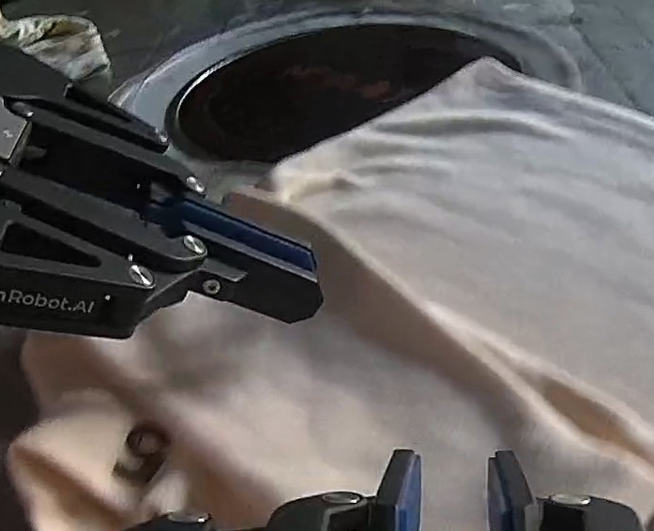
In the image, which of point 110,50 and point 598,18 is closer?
point 598,18

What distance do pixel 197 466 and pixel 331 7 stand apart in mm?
490

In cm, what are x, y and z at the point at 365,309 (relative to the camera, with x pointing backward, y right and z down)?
(-24.3, 1.3, 1.5)

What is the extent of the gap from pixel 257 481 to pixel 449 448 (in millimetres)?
57

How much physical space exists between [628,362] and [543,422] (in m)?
0.05

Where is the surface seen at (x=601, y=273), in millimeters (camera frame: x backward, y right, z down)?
(-262, 109, 3)

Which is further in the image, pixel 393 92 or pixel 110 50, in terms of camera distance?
pixel 110 50

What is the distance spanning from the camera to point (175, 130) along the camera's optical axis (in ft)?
1.43

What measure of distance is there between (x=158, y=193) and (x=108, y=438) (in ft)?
0.26

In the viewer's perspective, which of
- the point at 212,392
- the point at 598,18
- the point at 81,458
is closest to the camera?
the point at 81,458

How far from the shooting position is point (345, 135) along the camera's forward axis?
0.37m

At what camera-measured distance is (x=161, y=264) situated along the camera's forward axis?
189mm

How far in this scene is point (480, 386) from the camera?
8.30 inches

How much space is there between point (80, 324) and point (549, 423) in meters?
0.13

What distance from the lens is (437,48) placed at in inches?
19.41

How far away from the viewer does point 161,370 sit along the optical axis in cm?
23.6

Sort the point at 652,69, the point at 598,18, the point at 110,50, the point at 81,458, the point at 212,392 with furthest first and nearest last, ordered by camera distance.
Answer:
the point at 110,50, the point at 598,18, the point at 652,69, the point at 212,392, the point at 81,458

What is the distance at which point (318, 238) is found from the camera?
266 millimetres

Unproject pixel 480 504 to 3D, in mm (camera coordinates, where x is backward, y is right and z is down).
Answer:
(-179, 41, 65)

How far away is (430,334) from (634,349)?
0.07 metres

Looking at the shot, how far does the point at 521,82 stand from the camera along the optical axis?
408mm

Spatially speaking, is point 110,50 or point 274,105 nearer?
point 274,105

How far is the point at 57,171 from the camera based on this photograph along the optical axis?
0.22 metres
